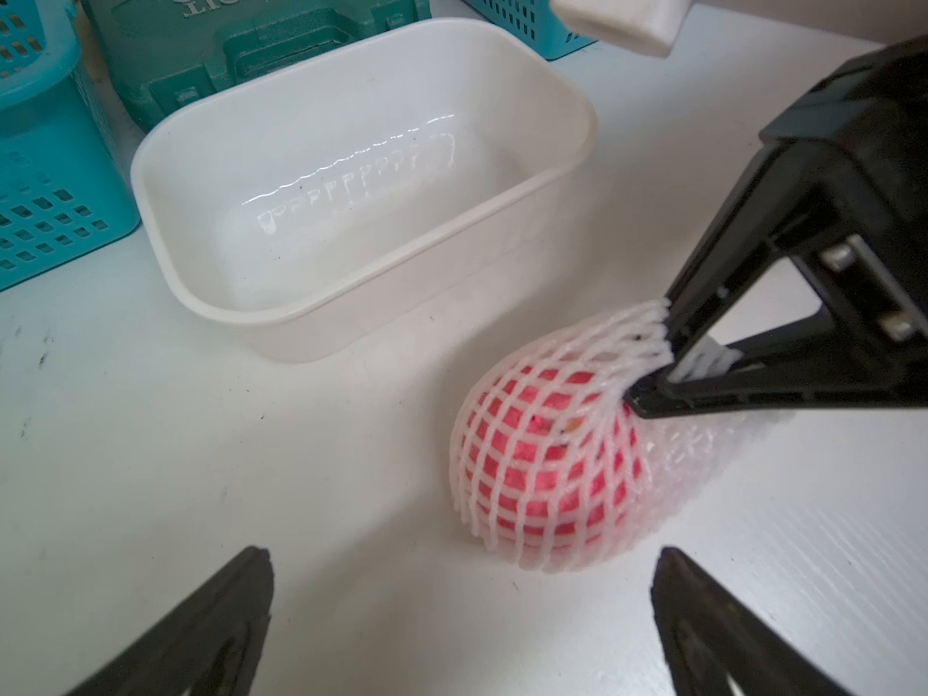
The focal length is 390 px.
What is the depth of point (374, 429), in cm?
20.8
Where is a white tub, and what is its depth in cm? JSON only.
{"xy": [365, 296], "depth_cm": 19.3}
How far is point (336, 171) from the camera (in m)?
0.287
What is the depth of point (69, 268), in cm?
25.6
